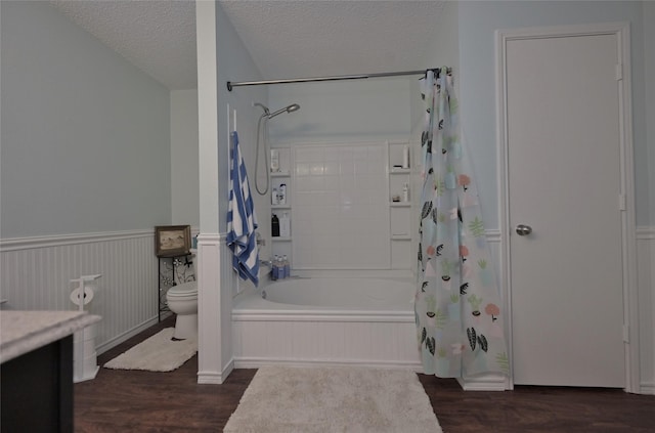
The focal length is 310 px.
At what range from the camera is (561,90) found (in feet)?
5.97

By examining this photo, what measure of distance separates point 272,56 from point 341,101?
865mm

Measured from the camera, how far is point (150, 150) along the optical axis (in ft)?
9.94

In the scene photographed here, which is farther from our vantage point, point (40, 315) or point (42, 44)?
point (42, 44)

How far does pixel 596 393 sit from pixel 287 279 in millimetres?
2313

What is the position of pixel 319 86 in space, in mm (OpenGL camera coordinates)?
(-79, 1341, -3223)

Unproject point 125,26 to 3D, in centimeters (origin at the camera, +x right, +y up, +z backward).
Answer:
(-145, 136, -224)

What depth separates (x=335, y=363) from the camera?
2070mm

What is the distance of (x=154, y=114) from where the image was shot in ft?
10.1

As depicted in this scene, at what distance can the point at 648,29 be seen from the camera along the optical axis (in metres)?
1.77

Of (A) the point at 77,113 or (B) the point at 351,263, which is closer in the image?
(A) the point at 77,113

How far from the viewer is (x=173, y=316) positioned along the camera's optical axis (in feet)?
10.8

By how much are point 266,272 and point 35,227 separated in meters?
1.62

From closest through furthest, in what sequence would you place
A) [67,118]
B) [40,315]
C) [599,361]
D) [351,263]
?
1. [40,315]
2. [599,361]
3. [67,118]
4. [351,263]

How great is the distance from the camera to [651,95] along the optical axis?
177 cm

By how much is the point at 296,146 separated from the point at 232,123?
1128mm

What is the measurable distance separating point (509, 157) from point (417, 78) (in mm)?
1378

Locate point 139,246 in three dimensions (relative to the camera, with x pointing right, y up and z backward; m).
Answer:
(-1.73, -0.27, -2.88)

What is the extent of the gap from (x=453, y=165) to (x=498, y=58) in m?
0.68

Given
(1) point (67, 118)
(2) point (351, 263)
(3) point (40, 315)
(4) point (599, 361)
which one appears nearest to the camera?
(3) point (40, 315)

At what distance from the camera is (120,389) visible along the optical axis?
74.1 inches

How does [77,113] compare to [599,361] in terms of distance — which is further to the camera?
[77,113]

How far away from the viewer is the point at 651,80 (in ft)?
5.82
